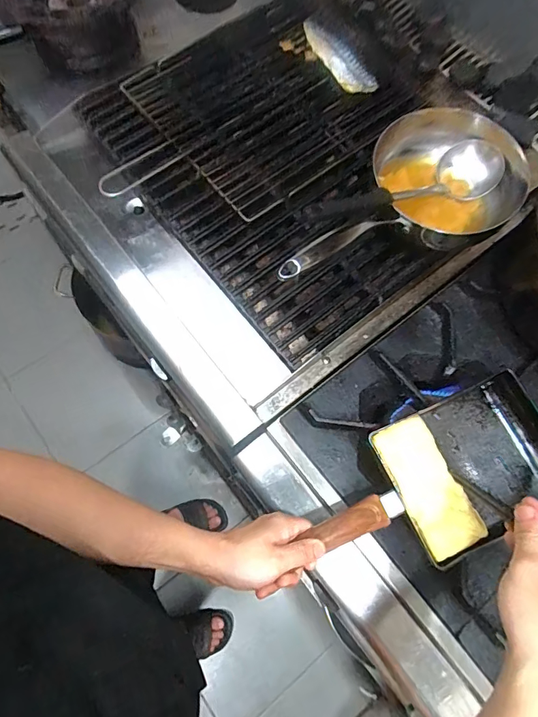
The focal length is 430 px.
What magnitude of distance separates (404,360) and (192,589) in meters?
0.985

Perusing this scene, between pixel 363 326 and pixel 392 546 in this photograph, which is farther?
pixel 363 326

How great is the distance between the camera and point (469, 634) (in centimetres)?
47.1

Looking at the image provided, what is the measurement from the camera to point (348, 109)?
683 mm

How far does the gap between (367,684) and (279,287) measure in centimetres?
110.9

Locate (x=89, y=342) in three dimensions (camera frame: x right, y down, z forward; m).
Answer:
(-0.635, -0.056, 1.529)

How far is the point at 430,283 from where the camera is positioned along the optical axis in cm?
66.4

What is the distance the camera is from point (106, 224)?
680 mm

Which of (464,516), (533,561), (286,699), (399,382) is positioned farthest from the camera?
(286,699)

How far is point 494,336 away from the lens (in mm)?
588

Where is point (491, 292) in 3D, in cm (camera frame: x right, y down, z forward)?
(30.0, -9.0, 58.5)

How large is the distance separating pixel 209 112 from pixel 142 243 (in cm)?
23.5

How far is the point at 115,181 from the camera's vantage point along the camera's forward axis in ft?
2.068

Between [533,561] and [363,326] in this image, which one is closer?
[533,561]

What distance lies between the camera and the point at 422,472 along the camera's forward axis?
1.564 ft

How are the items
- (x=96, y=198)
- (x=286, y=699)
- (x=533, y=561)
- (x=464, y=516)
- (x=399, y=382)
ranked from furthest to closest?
(x=286, y=699), (x=96, y=198), (x=399, y=382), (x=464, y=516), (x=533, y=561)

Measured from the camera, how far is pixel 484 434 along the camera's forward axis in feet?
1.667

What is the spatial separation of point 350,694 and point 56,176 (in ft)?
4.455

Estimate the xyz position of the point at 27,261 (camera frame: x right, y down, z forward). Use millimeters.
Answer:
(-871, -350, 1564)

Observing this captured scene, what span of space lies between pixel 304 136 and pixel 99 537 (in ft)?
2.015

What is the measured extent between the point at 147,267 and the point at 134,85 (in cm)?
29.8

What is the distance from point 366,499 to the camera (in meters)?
0.466
